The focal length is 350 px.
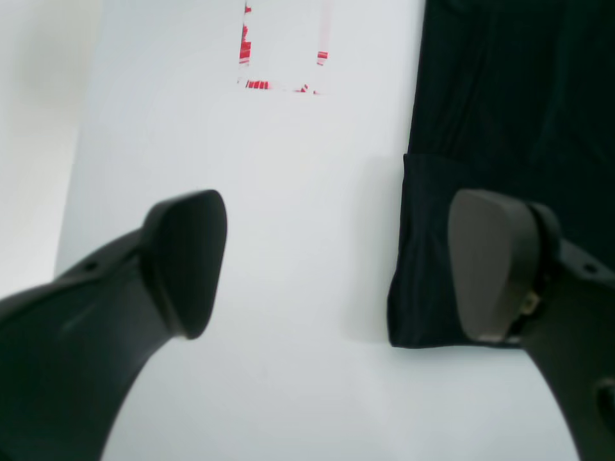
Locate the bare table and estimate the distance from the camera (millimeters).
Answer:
(290, 191), 317 millimeters

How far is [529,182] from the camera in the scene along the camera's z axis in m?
0.291

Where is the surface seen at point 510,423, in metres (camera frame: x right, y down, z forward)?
(0.163, 0.155, 0.259)

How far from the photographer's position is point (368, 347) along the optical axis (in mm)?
283

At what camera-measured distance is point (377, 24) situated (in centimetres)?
33.6

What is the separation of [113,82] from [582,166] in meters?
0.447

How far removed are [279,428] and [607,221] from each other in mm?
332

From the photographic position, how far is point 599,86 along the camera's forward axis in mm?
296

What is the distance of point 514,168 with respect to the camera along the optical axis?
294 mm

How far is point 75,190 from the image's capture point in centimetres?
34.1

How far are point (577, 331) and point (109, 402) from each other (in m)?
0.093

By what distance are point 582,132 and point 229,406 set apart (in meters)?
0.392

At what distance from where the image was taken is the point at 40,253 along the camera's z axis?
1.355 feet

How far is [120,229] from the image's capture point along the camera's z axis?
0.330 metres

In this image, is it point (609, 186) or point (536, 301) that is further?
point (609, 186)

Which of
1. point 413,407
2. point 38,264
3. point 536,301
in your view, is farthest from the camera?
point 38,264

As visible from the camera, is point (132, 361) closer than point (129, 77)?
Yes

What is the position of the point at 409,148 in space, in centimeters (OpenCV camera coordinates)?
(9.3, -7.5, 30.9)
